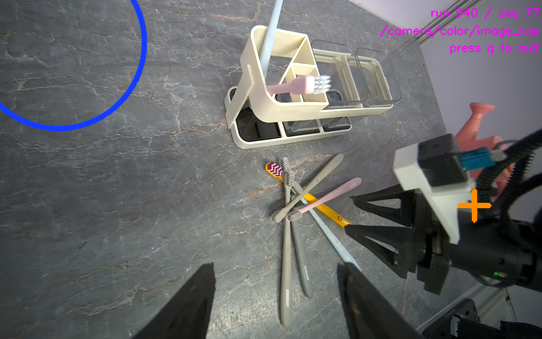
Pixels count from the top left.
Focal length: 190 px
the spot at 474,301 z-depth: 44.7cm
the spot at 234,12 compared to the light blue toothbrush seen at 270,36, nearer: The light blue toothbrush seen at 270,36
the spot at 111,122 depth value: 20.6cm
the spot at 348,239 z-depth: 31.6cm
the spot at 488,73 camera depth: 54.9cm
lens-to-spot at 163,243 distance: 20.3cm
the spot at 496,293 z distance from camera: 50.3cm
